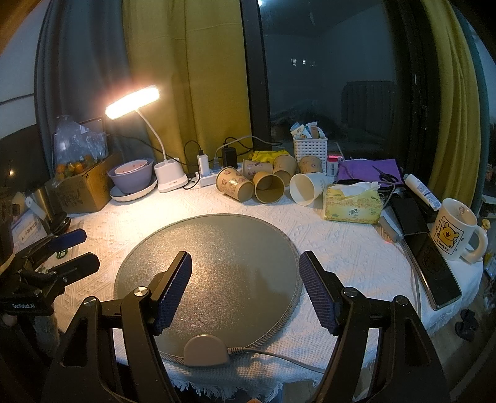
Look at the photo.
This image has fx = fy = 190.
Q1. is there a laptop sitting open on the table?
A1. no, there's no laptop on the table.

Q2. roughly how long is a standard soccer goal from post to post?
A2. about 7.3 metres

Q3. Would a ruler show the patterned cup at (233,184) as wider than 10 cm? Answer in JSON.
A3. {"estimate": false}

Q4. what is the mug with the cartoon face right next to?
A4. a black smartphone

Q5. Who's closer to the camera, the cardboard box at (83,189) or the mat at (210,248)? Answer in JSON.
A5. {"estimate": "mat"}

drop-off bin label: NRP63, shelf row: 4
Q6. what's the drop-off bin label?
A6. the drop-off bin label is NRP63.

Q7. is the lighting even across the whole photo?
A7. no, the tabletop is lit brightly while the edges and the window are quite dark.

